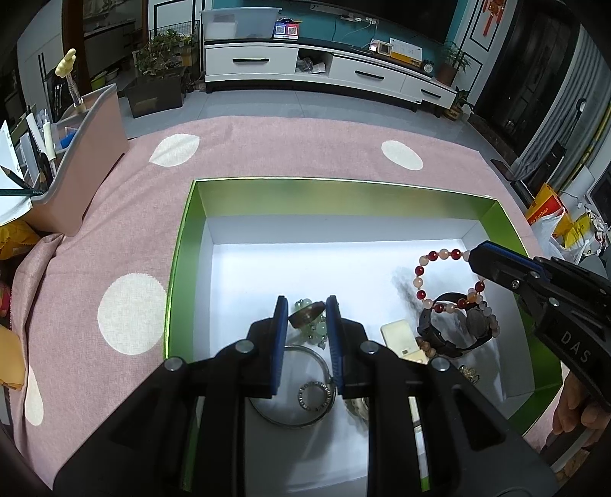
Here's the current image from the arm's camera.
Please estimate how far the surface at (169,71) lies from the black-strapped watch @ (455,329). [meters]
1.762 m
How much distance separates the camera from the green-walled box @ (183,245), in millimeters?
110 mm
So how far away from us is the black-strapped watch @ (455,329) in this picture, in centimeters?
17.3 cm
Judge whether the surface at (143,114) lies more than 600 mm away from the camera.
yes
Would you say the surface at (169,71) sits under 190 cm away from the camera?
yes
